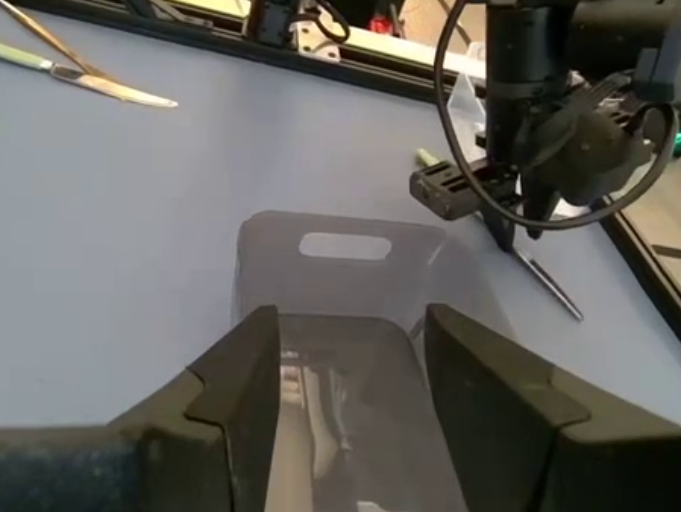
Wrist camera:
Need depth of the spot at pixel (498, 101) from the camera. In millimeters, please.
Estimated at 362 mm.

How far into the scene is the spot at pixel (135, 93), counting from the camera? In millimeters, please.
About 442 mm.

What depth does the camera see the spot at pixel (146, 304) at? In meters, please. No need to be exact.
About 0.29 m.

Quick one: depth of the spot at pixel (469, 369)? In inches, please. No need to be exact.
3 in or so.

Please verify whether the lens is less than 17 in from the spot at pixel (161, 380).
Yes

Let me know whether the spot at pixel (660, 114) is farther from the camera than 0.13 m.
Yes

